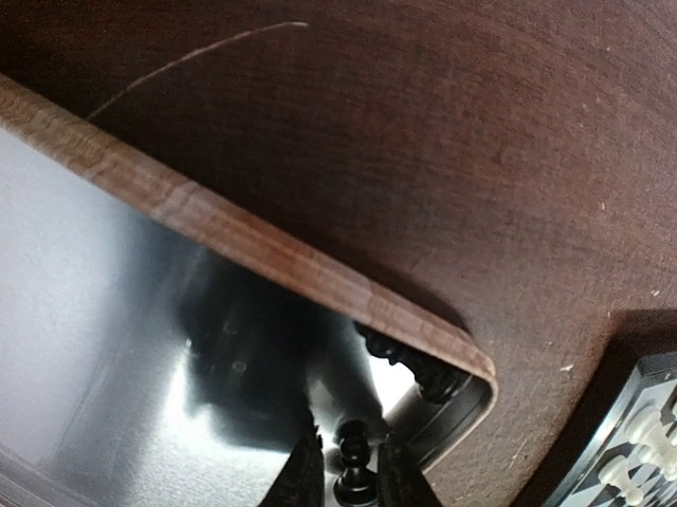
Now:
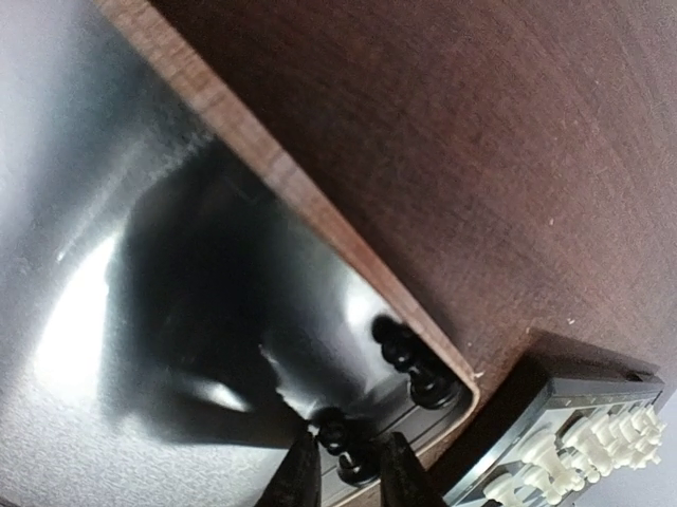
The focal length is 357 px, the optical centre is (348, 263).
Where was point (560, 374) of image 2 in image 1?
[649, 351]
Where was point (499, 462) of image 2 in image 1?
[607, 446]
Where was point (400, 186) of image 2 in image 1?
[437, 226]
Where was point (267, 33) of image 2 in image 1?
[275, 136]
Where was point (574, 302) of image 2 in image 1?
[653, 274]
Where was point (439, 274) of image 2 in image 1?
[499, 289]
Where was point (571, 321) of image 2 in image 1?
[656, 292]
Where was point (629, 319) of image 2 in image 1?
out of view
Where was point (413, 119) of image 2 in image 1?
[430, 164]
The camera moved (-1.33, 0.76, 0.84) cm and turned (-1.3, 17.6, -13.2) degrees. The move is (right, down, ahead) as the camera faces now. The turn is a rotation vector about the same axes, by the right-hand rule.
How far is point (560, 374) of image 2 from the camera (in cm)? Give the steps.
Same point in image 1: (649, 351)
Lens distortion: too large to triangulate
Estimated depth ≈ 11.1 cm
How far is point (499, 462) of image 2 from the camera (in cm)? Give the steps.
Same point in image 1: (607, 446)
Lens distortion: too large to triangulate
Estimated depth ≈ 12.2 cm
